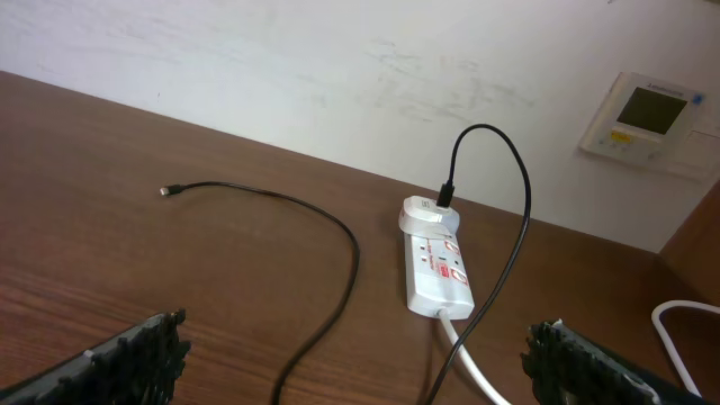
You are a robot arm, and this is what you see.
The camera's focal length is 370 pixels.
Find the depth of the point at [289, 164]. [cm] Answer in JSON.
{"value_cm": 57.9}
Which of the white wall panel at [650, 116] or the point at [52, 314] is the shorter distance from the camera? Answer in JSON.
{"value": "point at [52, 314]"}
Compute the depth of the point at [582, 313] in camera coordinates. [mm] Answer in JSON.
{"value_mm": 438}
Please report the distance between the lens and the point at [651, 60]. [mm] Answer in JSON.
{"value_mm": 518}
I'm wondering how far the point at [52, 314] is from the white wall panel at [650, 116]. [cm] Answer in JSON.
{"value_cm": 74.7}
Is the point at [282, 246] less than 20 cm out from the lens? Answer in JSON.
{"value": false}
